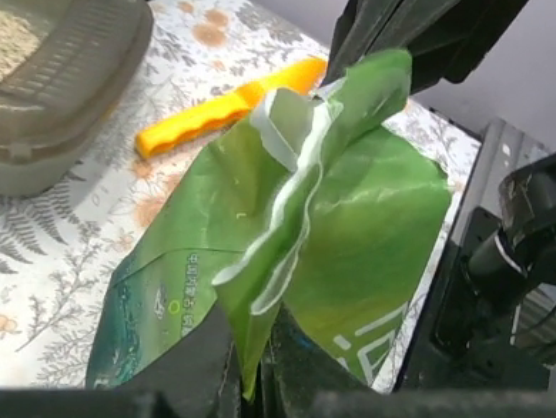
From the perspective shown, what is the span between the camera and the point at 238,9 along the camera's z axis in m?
0.715

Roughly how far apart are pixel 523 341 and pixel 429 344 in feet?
0.358

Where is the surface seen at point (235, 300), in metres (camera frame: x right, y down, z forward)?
(-0.007, 0.016, 0.099)

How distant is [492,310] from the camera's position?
0.528 metres

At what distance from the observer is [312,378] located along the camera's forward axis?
0.083 meters

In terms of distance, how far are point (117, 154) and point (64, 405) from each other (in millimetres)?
487

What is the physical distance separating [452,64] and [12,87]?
0.311 m

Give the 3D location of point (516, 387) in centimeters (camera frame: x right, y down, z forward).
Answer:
(21.1, 15.8, 49.3)

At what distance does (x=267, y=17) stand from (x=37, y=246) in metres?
0.446

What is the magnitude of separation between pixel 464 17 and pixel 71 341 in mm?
318

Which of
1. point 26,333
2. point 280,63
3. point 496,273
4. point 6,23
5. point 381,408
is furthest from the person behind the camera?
point 280,63

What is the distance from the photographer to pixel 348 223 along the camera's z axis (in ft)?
0.502

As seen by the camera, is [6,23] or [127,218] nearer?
[127,218]

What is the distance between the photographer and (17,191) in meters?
0.419

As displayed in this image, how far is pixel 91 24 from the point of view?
473 mm

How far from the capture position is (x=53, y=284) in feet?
1.320

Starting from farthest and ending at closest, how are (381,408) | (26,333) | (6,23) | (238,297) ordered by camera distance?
(6,23)
(26,333)
(238,297)
(381,408)

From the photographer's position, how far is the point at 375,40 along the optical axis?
7.76 inches

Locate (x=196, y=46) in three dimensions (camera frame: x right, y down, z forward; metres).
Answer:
(-0.093, -0.184, 0.638)

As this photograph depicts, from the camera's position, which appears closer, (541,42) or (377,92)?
(377,92)

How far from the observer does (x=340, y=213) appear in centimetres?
15.2

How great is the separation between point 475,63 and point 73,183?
343 millimetres
